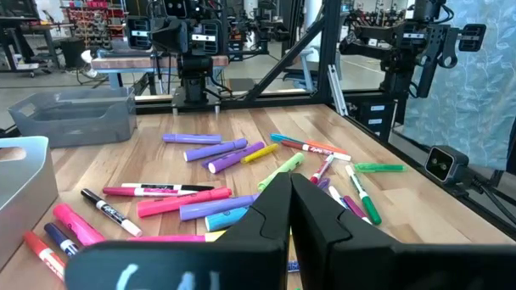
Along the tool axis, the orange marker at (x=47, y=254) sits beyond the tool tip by 5.0 in.
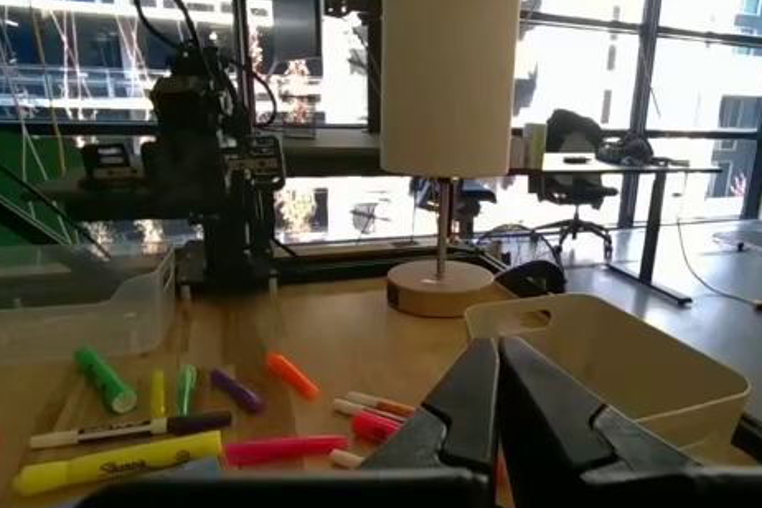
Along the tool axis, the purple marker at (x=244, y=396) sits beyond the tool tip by 11.3 in.
